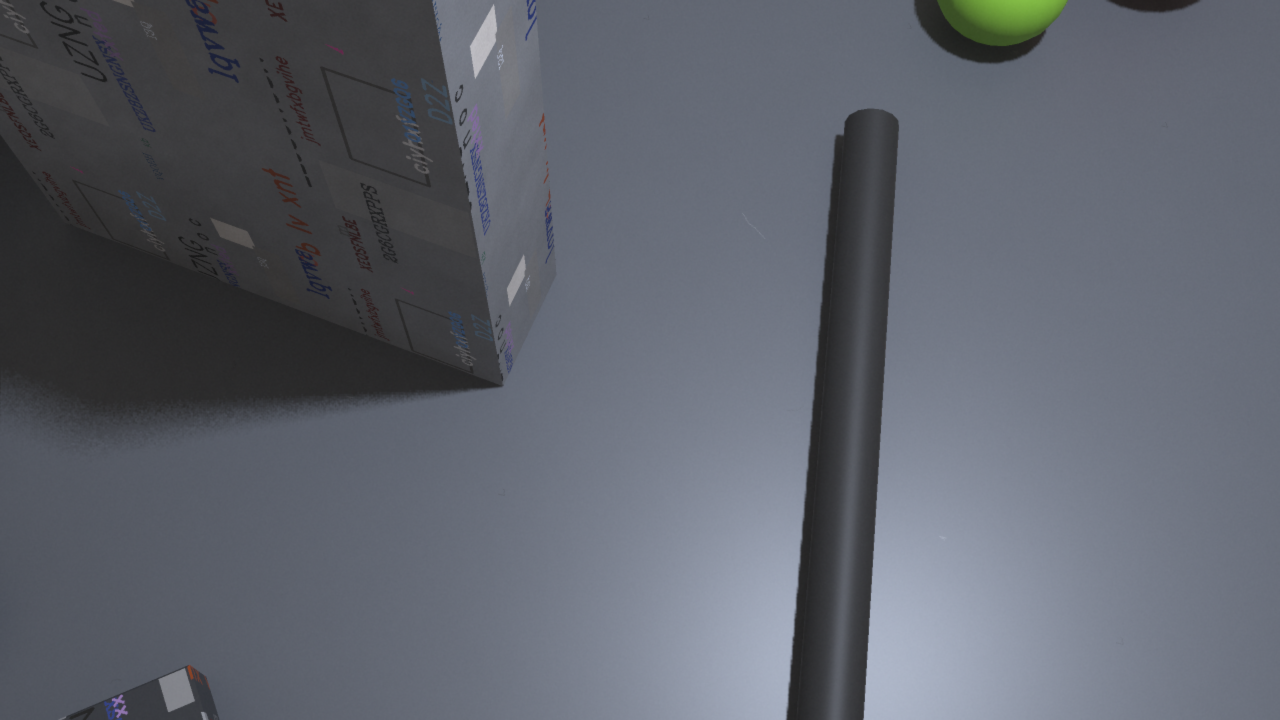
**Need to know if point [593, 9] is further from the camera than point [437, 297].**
Yes

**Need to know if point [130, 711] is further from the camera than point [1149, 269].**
No

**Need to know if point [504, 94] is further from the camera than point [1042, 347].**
No

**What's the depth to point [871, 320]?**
Approximately 0.545 metres.

